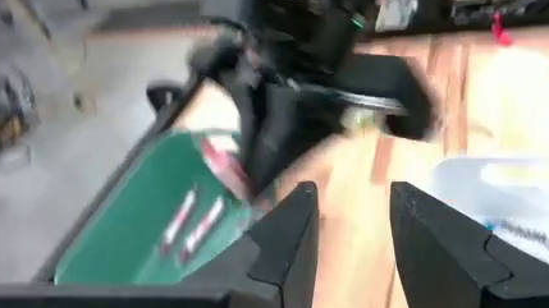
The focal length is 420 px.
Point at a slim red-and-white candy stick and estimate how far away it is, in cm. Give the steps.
Pixel: (209, 220)
Endpoints: (180, 258), (223, 201)
Size in pixels = sqrt((223 - 180)^2 + (258 - 201)^2) = 71 px
Physical size: about 7.2 cm
Depth = focal length * physical size / size in pixels = 420 * 7.2 / 71 = 42.6 cm
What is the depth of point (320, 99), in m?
0.23
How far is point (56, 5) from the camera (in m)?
4.26
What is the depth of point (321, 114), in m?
0.25
